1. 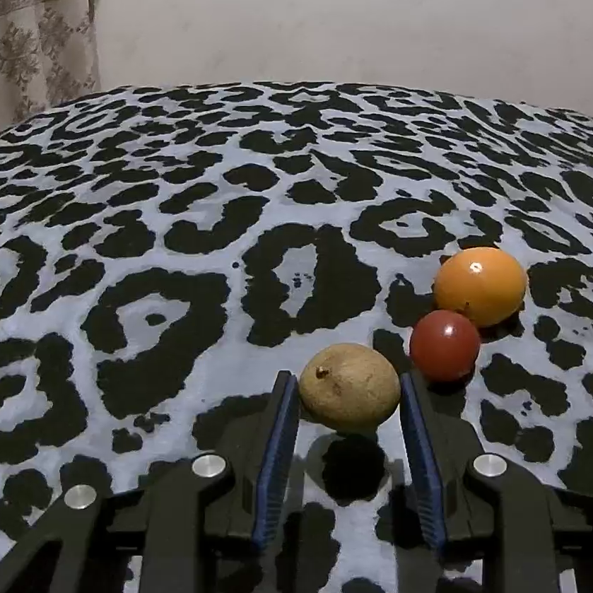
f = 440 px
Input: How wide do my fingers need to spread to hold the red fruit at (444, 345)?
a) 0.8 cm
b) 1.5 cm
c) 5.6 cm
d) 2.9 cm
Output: d
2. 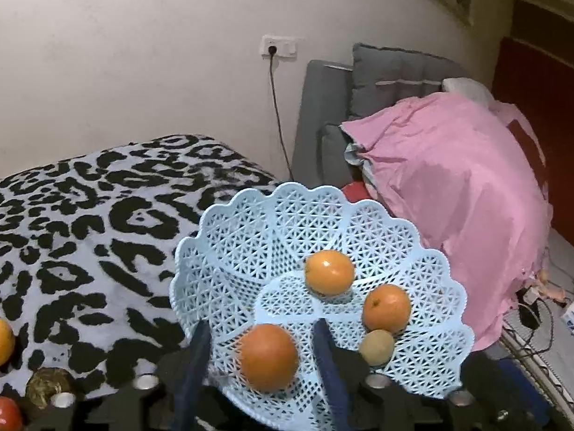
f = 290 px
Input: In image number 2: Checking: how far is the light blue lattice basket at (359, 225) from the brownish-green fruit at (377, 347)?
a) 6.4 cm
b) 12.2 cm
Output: b
